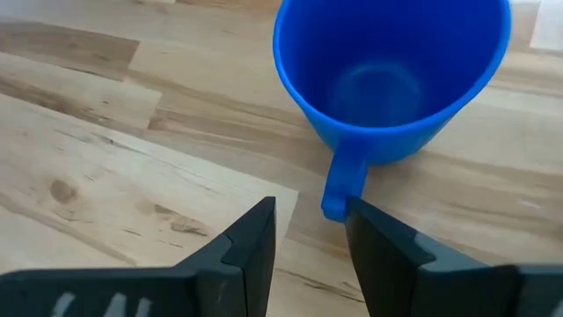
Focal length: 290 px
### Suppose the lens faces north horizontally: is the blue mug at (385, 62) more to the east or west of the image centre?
east

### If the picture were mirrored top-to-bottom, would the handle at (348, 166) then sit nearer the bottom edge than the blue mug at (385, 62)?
no

